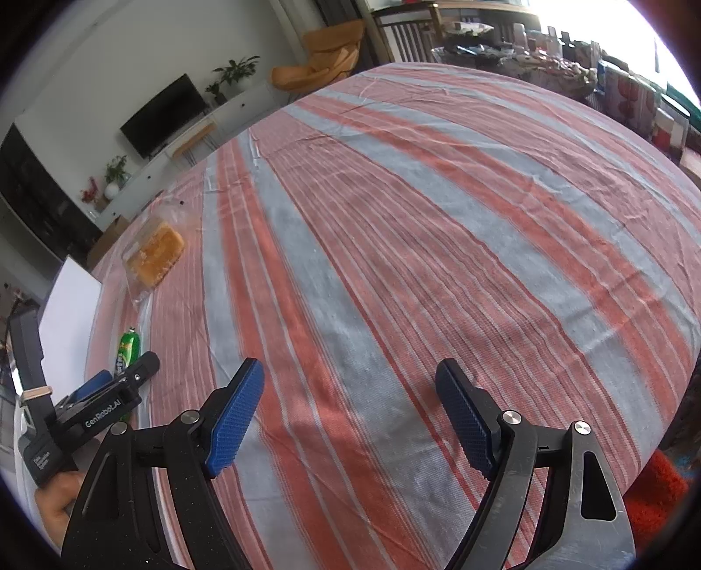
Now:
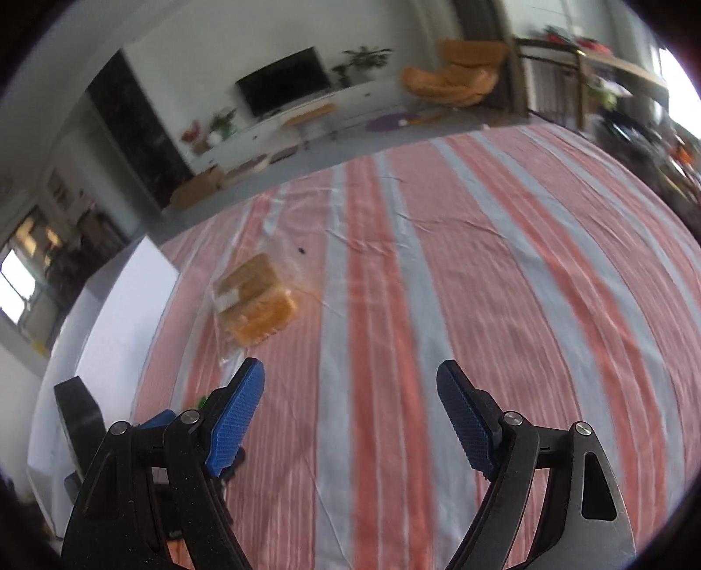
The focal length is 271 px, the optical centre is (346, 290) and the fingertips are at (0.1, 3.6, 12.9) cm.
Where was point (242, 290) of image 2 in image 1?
[141, 239]
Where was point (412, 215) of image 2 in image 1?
[263, 154]
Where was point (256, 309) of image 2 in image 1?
[150, 245]
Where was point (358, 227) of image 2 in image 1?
[225, 179]
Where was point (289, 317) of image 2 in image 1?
[179, 249]
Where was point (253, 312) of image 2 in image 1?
[148, 247]
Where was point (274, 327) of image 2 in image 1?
[169, 261]
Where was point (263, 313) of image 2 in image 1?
[158, 248]
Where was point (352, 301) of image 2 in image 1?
[221, 218]
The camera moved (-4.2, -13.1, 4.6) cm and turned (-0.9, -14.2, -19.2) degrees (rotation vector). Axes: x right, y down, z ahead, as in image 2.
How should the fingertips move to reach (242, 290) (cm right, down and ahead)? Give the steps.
Match in image 1: (141, 239)
Lens distortion: too large to triangulate
Depth ≈ 26.1 cm
Right of the camera ≈ -10.5 cm
Down from the camera ≈ 0.0 cm
Offset = (right, down, depth) - fingertips = (-10.5, 0.0, 26.1) - (0.1, 3.6, 12.9) = (-10.6, -3.6, 13.2) cm
Between the fingers? no
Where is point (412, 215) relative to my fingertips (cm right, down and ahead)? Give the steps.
Match in image 1: (263, 154)
Lens distortion: too large to triangulate
Depth ≈ 31.5 cm
Right of the camera ≈ 8.0 cm
Down from the camera ≈ -9.1 cm
Offset = (right, down, depth) - fingertips = (8.0, -9.1, 31.5) - (0.1, 3.6, 12.9) = (7.9, -12.7, 18.6) cm
Between the fingers? no
